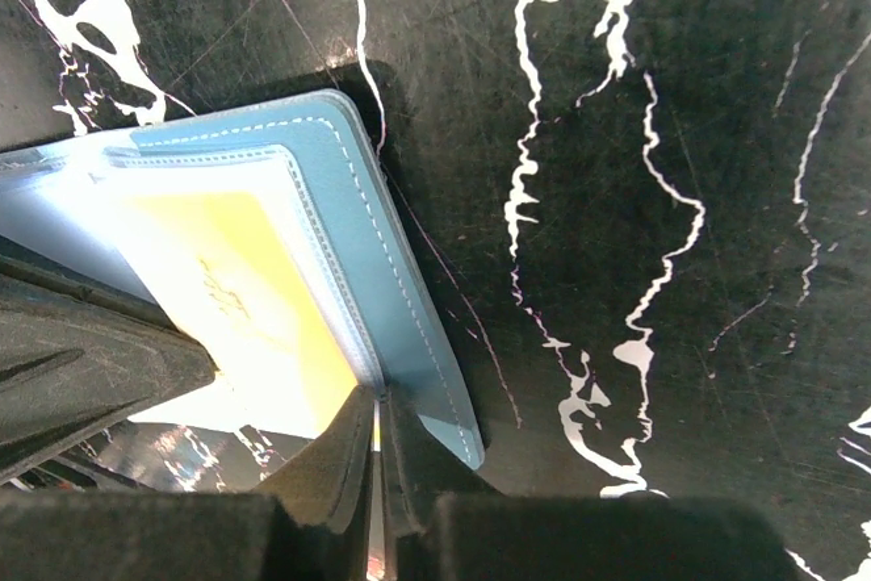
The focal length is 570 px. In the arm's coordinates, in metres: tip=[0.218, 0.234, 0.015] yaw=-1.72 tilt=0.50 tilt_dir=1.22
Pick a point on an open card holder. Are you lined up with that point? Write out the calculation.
Open card holder: pixel (371, 249)
Going straight down, the gripper lands at: (384, 380)
Error right in the image ≈ -0.001 m
Error up in the image ≈ 0.048 m
Image right, in the arm's axes = (cos(yaw), sin(yaw)) = (cos(-1.72), sin(-1.72)) = (-0.149, -0.989)
Image up, in the arm's axes = (-sin(yaw), cos(yaw)) = (0.989, -0.149)
Move = error right · image right + error up · image up = -0.001 · (-0.149, -0.989) + 0.048 · (0.989, -0.149) = (0.048, -0.006) m
Goal = tip + move = (0.218, 0.234) + (0.048, -0.006) = (0.266, 0.228) m
Length of the move = √(0.048² + (-0.006)²) = 0.048 m
Lined up (within 0.02 m)? 0.048 ≥ 0.02, so no
